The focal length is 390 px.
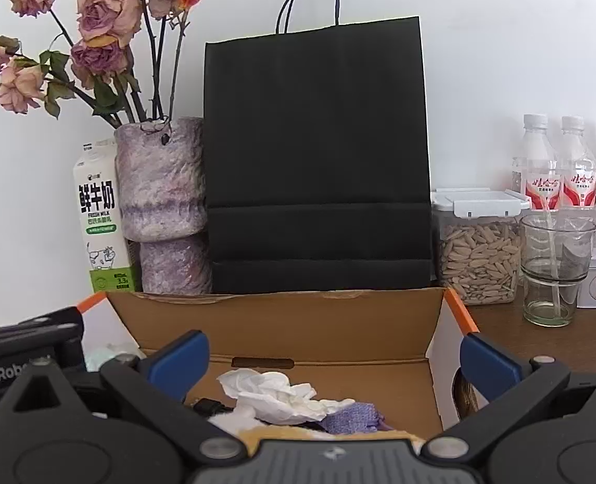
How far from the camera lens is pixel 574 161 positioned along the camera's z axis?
38.9 centimetres

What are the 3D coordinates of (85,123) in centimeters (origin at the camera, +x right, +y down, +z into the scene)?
(-36.8, -20.1, 57.0)

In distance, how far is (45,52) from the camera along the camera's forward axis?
385 mm

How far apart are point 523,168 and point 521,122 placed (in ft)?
0.257

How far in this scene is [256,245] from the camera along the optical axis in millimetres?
432

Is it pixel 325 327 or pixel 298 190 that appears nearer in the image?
pixel 325 327

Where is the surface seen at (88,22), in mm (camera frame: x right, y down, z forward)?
(-223, -224, 310)

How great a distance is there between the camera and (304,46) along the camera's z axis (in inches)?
15.03

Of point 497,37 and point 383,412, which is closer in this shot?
point 383,412

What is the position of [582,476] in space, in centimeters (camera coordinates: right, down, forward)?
(4.1, 3.5, 3.7)

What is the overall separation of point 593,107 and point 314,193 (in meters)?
0.412

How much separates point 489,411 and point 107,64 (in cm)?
43.3

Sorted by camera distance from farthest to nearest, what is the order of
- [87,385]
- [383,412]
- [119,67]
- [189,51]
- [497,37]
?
[189,51], [497,37], [119,67], [383,412], [87,385]

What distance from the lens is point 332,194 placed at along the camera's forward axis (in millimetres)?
403

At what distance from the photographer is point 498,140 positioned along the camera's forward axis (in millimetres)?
446

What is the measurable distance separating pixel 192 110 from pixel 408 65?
316 mm

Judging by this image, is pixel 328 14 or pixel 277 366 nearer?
pixel 277 366

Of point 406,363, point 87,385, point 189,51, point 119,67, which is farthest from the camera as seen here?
point 189,51

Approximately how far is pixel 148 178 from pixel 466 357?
0.405m

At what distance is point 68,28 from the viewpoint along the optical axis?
1.747ft

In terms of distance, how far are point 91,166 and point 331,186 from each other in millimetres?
333

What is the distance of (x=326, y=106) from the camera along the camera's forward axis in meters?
0.386

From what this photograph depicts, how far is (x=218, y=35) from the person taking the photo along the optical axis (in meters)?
0.486
